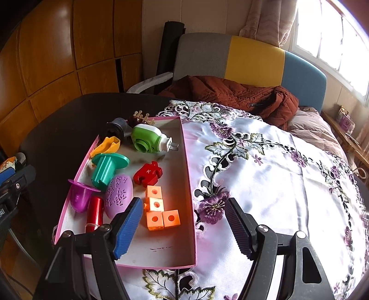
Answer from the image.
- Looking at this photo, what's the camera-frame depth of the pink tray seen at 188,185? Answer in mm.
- 196 mm
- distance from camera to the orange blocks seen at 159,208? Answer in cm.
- 17.2 cm
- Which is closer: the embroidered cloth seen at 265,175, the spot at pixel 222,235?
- the spot at pixel 222,235
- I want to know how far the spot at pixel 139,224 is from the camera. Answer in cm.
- 17.2 cm
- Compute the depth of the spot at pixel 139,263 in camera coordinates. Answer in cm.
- 13.4 cm
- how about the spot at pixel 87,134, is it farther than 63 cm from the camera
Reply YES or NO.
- NO
